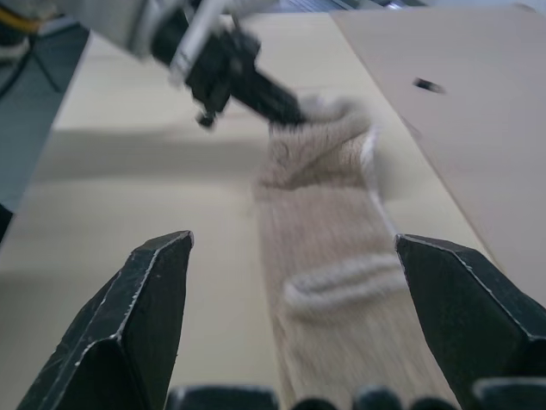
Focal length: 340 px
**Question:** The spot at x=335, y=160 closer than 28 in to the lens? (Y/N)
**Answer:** Y

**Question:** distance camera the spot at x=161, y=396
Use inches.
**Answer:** 2.8 in

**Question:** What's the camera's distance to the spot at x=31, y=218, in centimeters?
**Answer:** 27.5 cm

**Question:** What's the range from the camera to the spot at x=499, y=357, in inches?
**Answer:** 2.4 in

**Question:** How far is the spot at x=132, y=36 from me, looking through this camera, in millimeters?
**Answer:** 241 mm

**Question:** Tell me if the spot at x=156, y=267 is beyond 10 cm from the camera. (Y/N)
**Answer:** N

